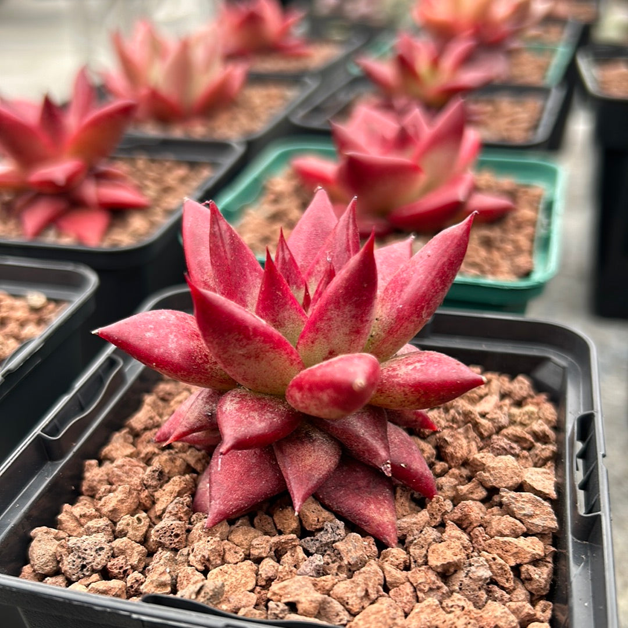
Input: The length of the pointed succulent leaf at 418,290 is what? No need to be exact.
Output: 1 in
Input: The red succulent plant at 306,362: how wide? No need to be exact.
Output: 2 in
